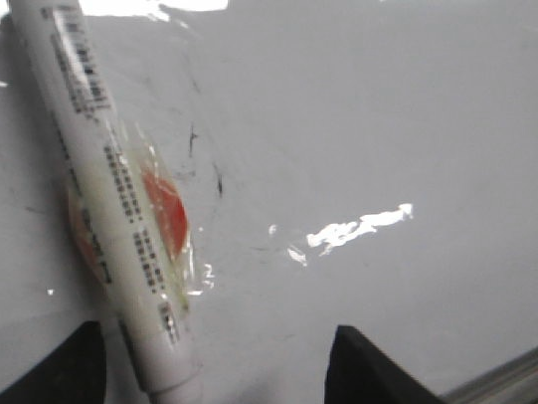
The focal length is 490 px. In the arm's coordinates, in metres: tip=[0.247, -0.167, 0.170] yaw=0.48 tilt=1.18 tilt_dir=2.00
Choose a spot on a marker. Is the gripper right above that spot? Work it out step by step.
Marker: at (127, 219)
Where the gripper would land: (209, 389)
Error right in the picture ≈ -0.025 m
Error up in the picture ≈ 0.023 m
Picture right, in the arm's axes = (cos(yaw), sin(yaw)) = (cos(0.48), sin(0.48)) = (0.887, 0.462)
Picture up, in the arm's axes = (-sin(yaw), cos(yaw)) = (-0.462, 0.887)
Move = error right × picture right + error up × picture up = -0.025 × (0.887, 0.462) + 0.023 × (-0.462, 0.887) = (-0.033, 0.009) m
Target = tip + move = (0.247, -0.167) + (-0.033, 0.009) = (0.214, -0.158) m
Distance to move = √((-0.033)² + 0.009²) = 0.034 m
Lined up (within 0.02 m)? 0.034 ≥ 0.02, so no
